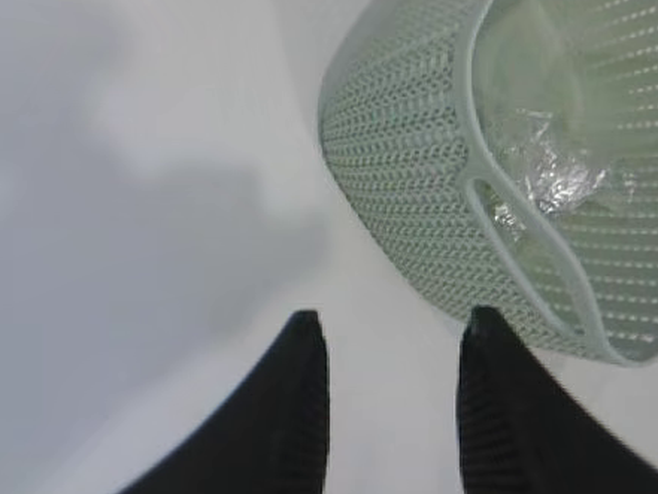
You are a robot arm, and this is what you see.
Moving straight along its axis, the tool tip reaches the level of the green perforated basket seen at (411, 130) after 116 millimeters.
